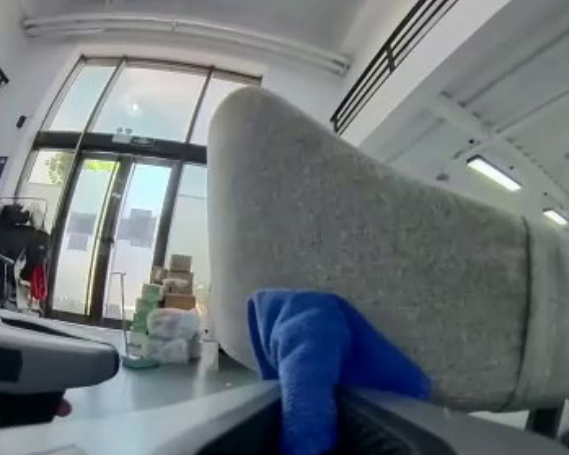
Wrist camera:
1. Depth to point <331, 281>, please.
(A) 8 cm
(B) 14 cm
(B)
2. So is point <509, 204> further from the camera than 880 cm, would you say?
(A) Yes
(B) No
(B)
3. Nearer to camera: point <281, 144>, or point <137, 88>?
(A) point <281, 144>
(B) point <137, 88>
(A)
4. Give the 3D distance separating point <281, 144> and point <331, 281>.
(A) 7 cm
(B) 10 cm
(B)
